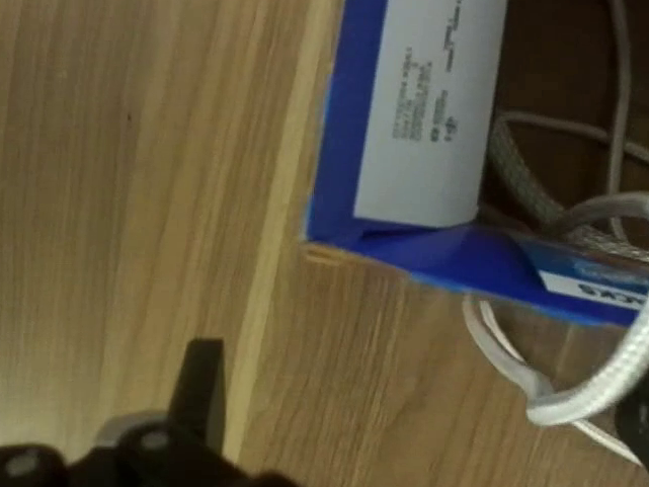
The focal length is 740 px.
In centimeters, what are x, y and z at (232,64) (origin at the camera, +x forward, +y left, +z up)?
(38.0, 4.7, 9.1)

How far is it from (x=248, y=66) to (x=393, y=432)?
0.210 m

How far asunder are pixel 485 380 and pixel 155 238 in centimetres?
19.3

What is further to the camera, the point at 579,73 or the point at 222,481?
the point at 579,73

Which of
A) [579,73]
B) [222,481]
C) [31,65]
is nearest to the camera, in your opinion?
[222,481]

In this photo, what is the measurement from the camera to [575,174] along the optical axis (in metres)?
0.372

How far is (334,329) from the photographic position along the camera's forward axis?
0.400 meters

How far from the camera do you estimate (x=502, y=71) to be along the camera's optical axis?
14.50 inches

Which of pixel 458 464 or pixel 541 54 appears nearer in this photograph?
pixel 541 54

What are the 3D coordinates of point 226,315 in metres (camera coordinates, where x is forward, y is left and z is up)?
(0.404, 0.054, -0.040)

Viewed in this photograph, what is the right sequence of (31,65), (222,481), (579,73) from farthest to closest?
1. (31,65)
2. (579,73)
3. (222,481)

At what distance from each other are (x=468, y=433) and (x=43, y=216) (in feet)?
0.856

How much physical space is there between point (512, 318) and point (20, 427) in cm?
28.7

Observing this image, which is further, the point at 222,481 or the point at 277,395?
the point at 277,395

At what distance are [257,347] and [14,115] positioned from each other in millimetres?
182

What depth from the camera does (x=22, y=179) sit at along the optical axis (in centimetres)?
39.9

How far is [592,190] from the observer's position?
0.373m

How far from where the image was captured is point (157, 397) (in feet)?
1.362

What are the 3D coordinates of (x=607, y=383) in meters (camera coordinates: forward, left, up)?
(0.159, -0.060, -0.030)

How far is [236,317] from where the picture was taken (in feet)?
1.323

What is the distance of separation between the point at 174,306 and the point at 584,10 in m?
0.255

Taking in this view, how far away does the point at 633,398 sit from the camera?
0.522ft

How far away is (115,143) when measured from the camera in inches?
15.43
